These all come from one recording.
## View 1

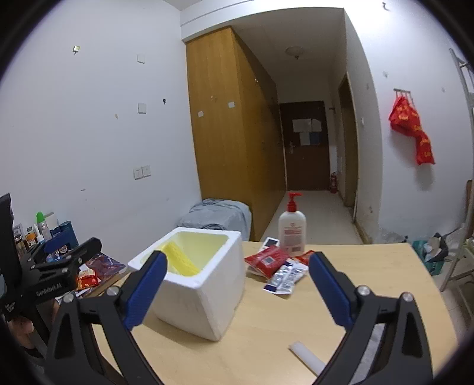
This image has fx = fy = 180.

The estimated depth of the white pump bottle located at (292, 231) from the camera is 50 centimetres.
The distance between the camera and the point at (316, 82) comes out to 317 centimetres.
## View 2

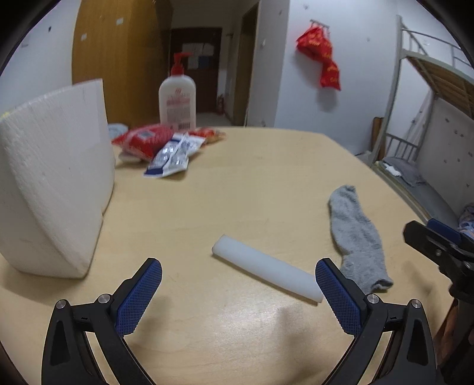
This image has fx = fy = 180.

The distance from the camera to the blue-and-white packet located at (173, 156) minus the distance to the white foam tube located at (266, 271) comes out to 13 centimetres.
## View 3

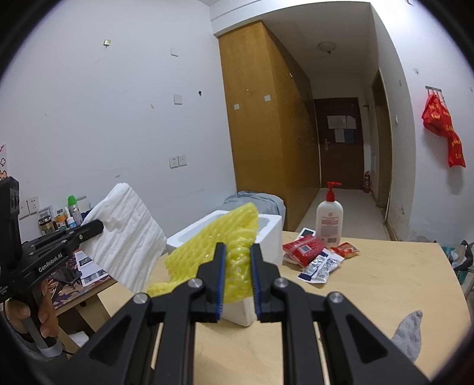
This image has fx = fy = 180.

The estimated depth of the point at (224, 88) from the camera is 177 centimetres.
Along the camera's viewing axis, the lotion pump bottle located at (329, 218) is 47 centimetres out.
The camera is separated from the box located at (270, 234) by 32 centimetres.
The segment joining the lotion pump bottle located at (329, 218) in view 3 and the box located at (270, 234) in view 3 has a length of 25 centimetres.
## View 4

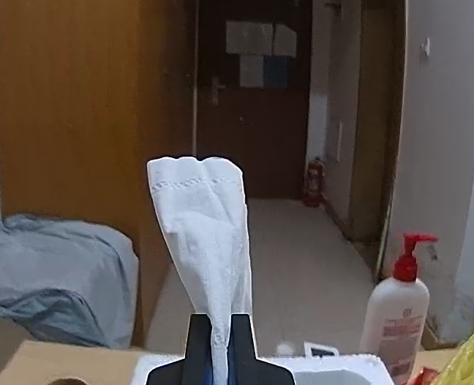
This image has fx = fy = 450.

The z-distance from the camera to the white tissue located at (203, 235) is 14 centimetres.
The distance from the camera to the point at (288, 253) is 299 centimetres.
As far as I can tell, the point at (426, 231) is 201 centimetres from the camera.
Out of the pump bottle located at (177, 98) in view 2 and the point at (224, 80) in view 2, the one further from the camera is the point at (224, 80) in view 2.
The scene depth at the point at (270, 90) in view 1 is 297 centimetres.
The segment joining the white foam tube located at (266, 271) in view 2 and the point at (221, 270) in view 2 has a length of 4 centimetres.
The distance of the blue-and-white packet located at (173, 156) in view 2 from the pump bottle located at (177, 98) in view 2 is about 15 centimetres.
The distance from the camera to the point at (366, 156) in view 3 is 312 centimetres.
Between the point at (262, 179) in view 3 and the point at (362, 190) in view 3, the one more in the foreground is the point at (262, 179) in view 3.
